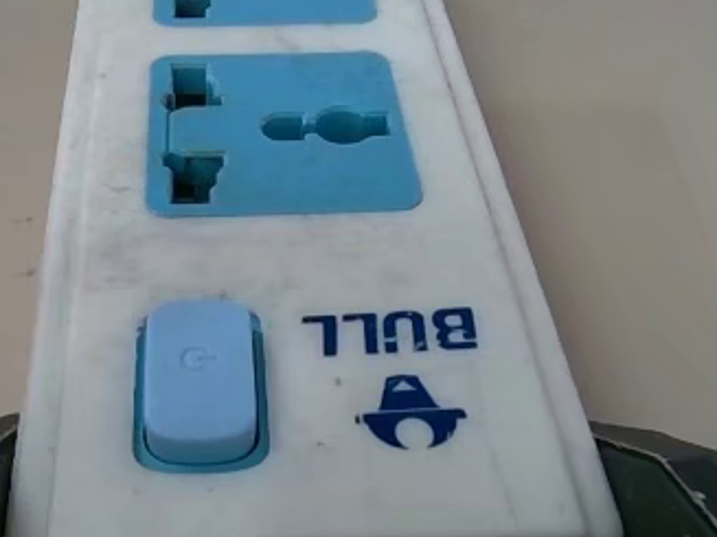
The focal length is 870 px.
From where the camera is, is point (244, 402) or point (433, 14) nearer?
point (244, 402)

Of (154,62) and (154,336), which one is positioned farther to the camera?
(154,62)

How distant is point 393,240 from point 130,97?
39 millimetres

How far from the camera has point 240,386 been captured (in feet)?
0.255

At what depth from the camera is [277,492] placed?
2.93 inches

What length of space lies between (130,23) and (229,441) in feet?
0.228

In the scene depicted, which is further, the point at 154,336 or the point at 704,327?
the point at 704,327

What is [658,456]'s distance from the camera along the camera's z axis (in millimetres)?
78

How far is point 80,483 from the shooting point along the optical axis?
2.85 inches

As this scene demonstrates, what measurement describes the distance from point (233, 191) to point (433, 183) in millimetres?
23

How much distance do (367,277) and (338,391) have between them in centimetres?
1.5

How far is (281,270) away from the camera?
9.2cm

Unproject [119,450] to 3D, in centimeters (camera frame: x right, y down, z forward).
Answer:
(-2.1, 1.6, 7.5)

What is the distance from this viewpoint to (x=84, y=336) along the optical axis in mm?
83

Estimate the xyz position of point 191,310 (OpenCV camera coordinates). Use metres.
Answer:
(-0.016, 0.004, 0.083)

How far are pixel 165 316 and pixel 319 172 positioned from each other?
3.0 cm

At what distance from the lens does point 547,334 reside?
90 millimetres

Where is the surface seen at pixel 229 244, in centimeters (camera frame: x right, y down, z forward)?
(-1.4, -0.3, 9.3)

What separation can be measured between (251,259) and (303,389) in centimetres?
1.7

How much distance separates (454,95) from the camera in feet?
0.382

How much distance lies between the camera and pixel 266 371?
82 mm
